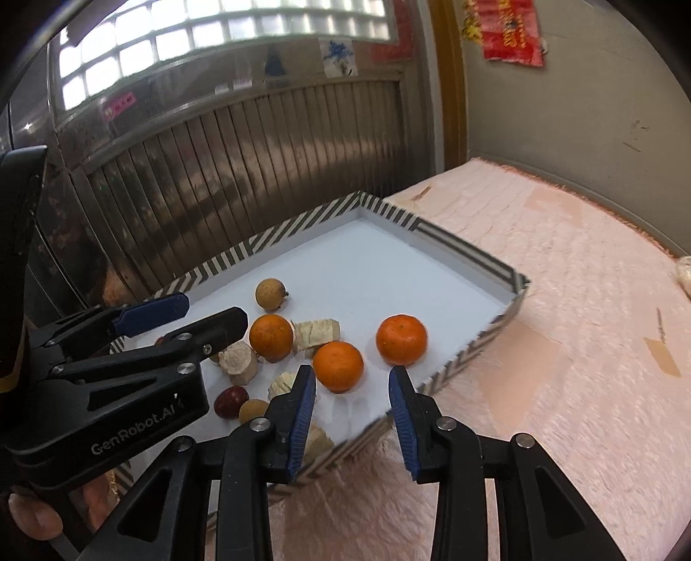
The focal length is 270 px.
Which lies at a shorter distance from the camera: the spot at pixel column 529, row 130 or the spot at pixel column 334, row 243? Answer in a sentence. Between the spot at pixel column 529, row 130 and the spot at pixel column 334, row 243, the one more in the foreground is the spot at pixel column 334, row 243.
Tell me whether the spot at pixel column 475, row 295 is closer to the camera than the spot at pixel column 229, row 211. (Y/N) Y
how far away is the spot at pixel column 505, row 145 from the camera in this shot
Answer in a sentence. The spot at pixel column 505, row 145 sits 51.5 cm from the camera.
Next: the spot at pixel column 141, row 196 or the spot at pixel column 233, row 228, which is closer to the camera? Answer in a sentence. Looking at the spot at pixel column 141, row 196 and the spot at pixel column 233, row 228, the camera sits closer to the spot at pixel column 141, row 196.
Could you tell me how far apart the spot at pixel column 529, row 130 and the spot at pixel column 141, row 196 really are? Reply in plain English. Straight-line distance, the spot at pixel column 529, row 130 to the spot at pixel column 141, row 196: 80.4 cm.
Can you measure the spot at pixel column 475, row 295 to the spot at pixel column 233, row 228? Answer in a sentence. A string stretched from the spot at pixel column 475, row 295 to the spot at pixel column 233, row 228 would measure 35.3 cm.
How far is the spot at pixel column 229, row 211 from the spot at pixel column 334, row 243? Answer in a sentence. The actual distance between the spot at pixel column 229, row 211 and the spot at pixel column 334, row 243 is close to 19.4 cm.
